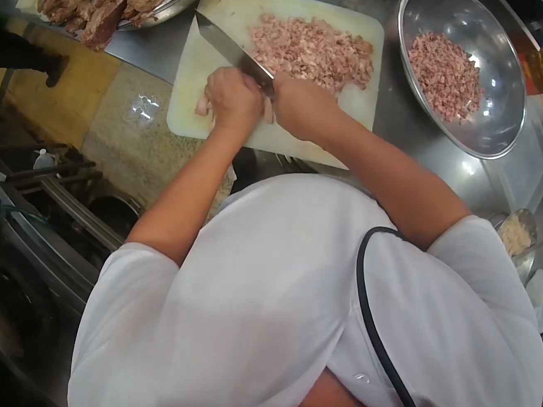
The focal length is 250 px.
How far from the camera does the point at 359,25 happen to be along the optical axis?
1.332 feet

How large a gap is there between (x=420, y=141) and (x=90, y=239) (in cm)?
115.9

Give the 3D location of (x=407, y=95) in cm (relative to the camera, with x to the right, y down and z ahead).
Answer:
(29.4, -23.1, 45.5)

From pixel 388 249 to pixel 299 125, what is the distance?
0.194 m

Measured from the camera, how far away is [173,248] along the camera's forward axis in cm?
29.9

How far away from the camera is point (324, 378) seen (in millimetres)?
125

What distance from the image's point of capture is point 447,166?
0.512 metres

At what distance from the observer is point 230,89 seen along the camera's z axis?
0.365 meters

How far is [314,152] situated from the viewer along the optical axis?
476mm

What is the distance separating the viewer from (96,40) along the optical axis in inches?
11.26

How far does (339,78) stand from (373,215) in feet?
0.943

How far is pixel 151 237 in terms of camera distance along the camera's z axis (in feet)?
0.967

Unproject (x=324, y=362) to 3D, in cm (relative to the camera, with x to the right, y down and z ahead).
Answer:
(3.3, 9.6, 12.9)

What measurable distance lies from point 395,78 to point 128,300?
1.900 ft

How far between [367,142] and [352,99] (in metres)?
0.194

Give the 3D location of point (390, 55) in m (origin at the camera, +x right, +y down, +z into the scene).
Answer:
(0.255, -0.313, 0.425)

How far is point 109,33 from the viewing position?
29.8 cm
